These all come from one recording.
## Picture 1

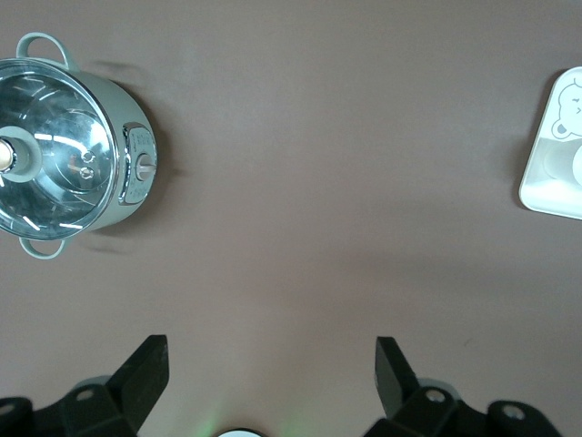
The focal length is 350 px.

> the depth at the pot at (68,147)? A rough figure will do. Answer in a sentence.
Looking through the camera, the pot at (68,147) is about 52 cm away.
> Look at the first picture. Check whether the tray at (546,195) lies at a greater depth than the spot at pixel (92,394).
yep
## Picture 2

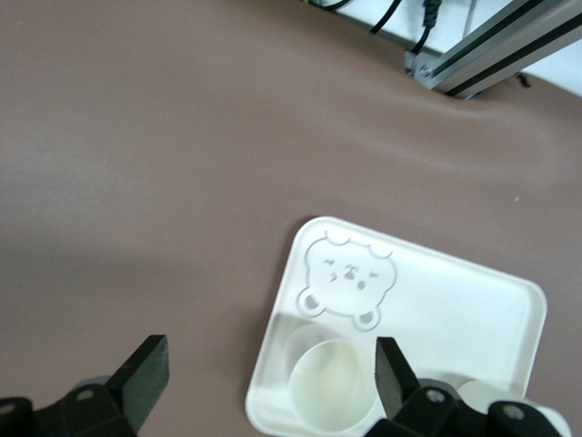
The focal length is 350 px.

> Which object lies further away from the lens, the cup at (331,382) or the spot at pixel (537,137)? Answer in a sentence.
Looking at the cup at (331,382) and the spot at pixel (537,137), the one further back is the spot at pixel (537,137).
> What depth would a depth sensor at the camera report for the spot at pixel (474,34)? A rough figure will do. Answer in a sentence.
In this image, the depth of the spot at pixel (474,34) is roughly 32 cm.
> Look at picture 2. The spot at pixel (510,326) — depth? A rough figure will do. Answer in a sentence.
As far as I can tell, the spot at pixel (510,326) is 40 cm from the camera.
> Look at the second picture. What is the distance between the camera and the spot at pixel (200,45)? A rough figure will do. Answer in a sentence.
The photo places the spot at pixel (200,45) at a depth of 34 cm.
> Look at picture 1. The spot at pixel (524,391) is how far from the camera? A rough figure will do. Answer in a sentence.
The spot at pixel (524,391) lies at roughly 64 cm from the camera.
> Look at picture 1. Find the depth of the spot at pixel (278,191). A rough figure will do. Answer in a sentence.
The distance from the camera to the spot at pixel (278,191) is 60 cm.
